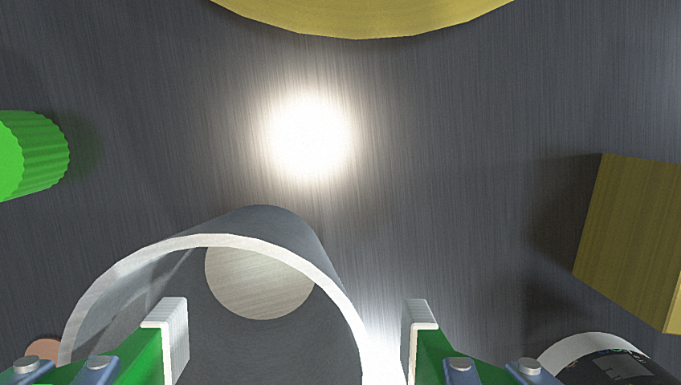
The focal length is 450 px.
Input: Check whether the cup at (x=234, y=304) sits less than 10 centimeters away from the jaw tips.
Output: Yes.
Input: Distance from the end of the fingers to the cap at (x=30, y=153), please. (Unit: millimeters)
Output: 113 millimeters.
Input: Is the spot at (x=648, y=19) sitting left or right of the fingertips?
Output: Right.
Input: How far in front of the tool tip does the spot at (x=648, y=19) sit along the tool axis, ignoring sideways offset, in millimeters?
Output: 67 millimeters.
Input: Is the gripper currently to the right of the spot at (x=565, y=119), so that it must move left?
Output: No.
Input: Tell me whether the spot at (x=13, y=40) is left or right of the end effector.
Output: Left.
